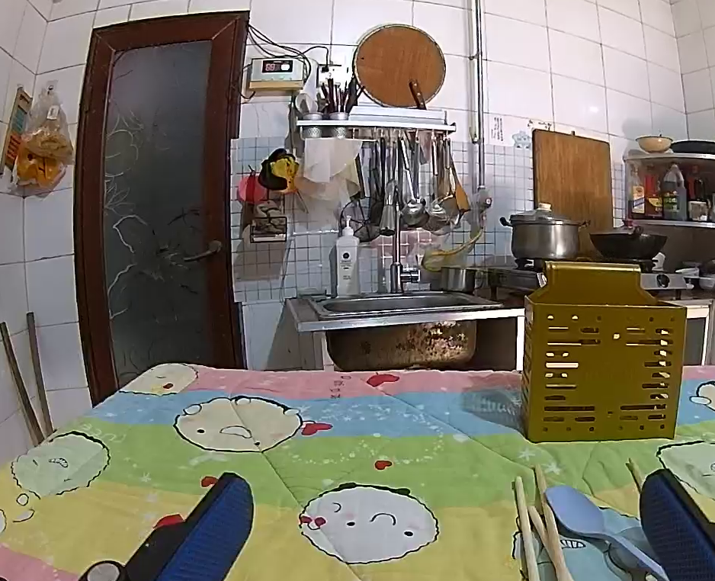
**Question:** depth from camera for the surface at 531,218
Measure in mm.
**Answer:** 1512 millimeters

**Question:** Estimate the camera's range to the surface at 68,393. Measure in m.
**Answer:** 1.583 meters

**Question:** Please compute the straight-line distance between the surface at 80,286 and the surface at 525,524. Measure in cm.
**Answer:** 178.1 centimeters

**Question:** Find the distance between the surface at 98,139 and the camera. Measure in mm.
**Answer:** 1553 millimeters

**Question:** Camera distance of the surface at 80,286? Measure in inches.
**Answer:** 62.4 inches

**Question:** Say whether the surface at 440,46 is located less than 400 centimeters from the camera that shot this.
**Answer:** yes

